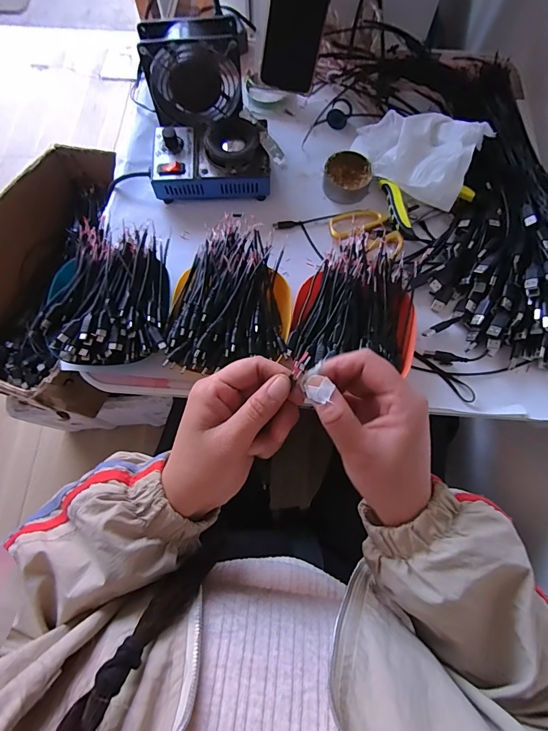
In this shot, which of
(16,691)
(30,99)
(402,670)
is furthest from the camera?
(30,99)

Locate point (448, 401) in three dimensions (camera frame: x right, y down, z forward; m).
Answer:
(0.198, 0.041, 0.435)

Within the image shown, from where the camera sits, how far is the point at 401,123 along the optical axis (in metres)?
0.491

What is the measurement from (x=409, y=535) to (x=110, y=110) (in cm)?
149.9

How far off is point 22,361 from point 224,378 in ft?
1.873

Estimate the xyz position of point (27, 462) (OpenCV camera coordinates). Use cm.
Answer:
(-57.5, 22.7, 89.6)

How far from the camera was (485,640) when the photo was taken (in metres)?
0.251

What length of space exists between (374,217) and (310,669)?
47.5 cm

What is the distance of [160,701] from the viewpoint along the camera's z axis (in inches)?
7.93

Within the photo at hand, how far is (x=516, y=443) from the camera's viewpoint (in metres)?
0.568

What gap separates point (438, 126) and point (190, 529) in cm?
55.5

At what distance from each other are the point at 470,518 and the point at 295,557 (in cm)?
19.8

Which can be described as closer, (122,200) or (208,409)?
(208,409)

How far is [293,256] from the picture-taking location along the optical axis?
494mm

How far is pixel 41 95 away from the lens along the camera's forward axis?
124.5cm

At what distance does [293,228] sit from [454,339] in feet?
0.803

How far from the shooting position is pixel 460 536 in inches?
9.73

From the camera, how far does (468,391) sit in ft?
1.426

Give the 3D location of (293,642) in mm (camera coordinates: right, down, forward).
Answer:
(12, 176, 245)

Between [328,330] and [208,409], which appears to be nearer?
[208,409]

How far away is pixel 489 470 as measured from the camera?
2.043ft

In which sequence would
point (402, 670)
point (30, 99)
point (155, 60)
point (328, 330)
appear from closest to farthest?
point (402, 670) < point (328, 330) < point (155, 60) < point (30, 99)

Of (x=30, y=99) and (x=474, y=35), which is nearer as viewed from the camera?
(x=474, y=35)
